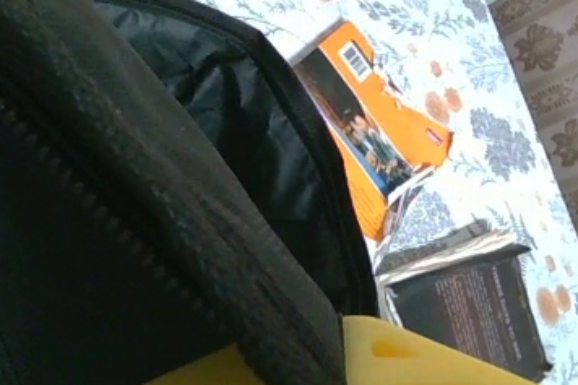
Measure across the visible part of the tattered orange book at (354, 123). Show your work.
Real size ≈ 14.6 cm
Endpoints: (297, 60), (409, 184)
Size in the image = sqrt((409 - 297)^2 + (184 - 60)^2) = 167 px
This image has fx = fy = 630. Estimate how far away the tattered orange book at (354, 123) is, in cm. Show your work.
Distance = focal length * real size / size in the image = 630 * 14.6 / 167 = 55.1 cm
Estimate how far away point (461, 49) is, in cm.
75.5
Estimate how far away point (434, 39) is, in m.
0.719
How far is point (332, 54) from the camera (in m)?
0.562
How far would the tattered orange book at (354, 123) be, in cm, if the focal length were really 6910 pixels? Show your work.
Distance = focal length * real size / size in the image = 6910 * 14.6 / 167 = 604.1 cm
